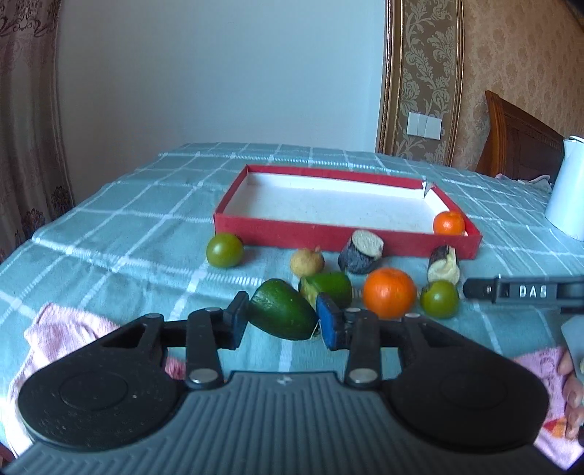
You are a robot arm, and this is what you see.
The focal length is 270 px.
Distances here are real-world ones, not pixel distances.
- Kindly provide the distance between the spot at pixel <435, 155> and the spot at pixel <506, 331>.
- ~100.3 cm
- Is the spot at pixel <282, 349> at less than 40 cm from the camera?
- Yes
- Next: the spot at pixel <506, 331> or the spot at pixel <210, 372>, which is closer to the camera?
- The spot at pixel <210, 372>
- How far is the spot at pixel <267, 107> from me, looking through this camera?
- ~88.0 cm
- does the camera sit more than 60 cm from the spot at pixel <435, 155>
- Yes
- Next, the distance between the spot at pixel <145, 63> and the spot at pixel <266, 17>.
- ~45.0 cm
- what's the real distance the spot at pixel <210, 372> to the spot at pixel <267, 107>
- ~94.4 cm
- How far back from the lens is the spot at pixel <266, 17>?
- ~72.1 cm
